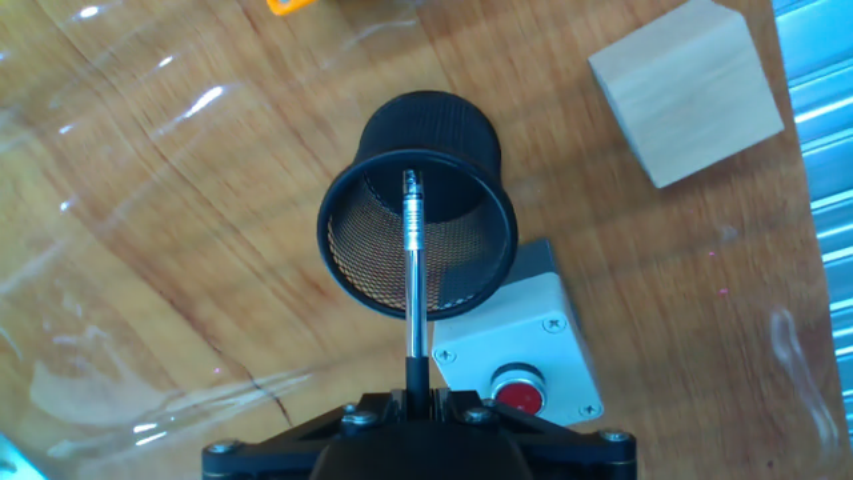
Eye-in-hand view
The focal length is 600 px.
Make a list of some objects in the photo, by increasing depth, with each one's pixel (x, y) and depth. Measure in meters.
1. wooden block: [688, 90], 0.265 m
2. black mesh pen holder: [471, 224], 0.345 m

